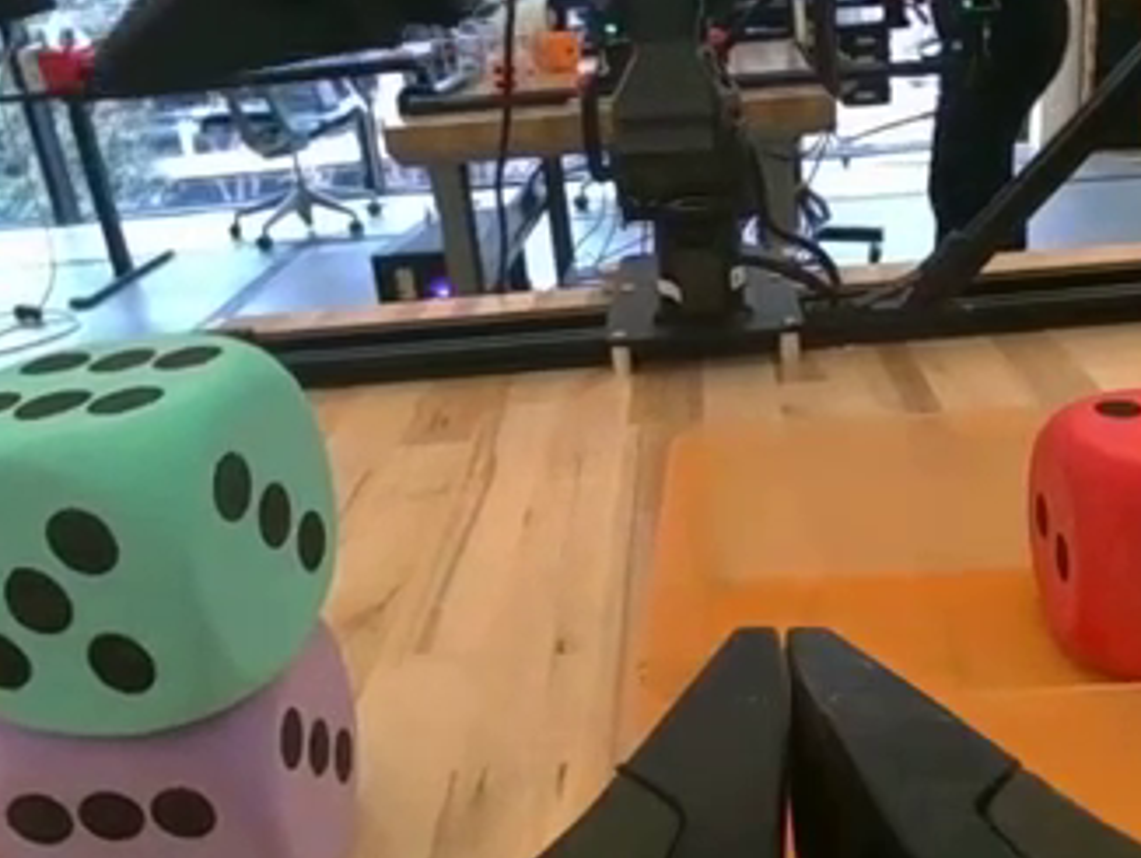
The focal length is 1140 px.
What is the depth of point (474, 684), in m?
0.427
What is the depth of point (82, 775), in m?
0.292
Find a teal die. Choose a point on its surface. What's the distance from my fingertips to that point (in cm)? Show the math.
Where the fingertips would meet: pixel (794, 656), depth ~ 11.0 cm
Teal die: pixel (103, 502), depth ~ 24.8 cm
Forward = object depth - fingertip depth = 24.8 - 11.0 = 13.8 cm
Right of the fingertips ~ -13.9 cm
Down from the fingertips ~ -0.9 cm
Distance = sqrt(forward**2 + right**2 + down**2) = sqrt(13.8**2 + (-13.9)**2 + (-0.9)**2) = 19.6 cm
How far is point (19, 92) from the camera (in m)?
4.033
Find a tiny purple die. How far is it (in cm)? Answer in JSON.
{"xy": [187, 817], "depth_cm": 29.6}
